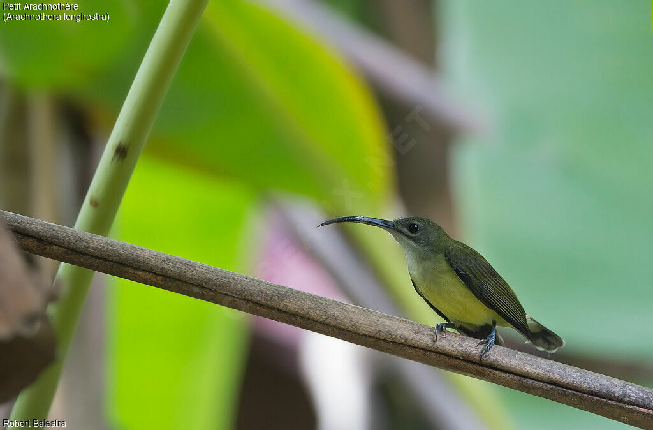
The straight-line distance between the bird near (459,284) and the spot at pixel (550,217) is 21.9 centimeters.
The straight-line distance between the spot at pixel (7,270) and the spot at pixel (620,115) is 47.4 centimeters.
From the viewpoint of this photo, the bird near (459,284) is 46.0 centimeters away.
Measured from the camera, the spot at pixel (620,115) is 65.4 centimeters away.
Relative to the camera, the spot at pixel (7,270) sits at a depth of 31.6 centimeters.
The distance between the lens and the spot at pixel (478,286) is 44.8 centimeters.
